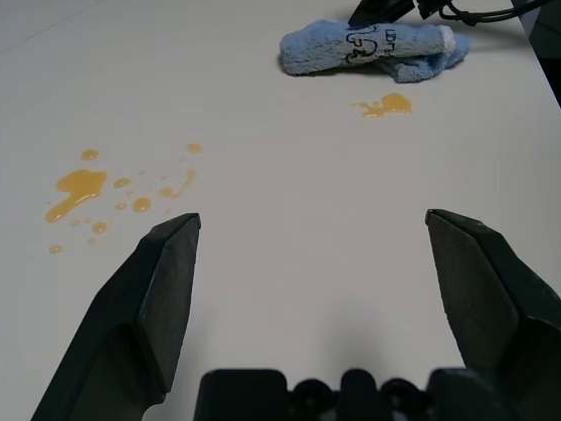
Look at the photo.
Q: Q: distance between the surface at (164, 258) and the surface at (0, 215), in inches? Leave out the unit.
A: 8.8
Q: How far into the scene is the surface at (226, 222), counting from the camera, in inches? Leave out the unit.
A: 10.0
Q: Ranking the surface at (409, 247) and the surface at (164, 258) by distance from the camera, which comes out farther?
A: surface at (409, 247)
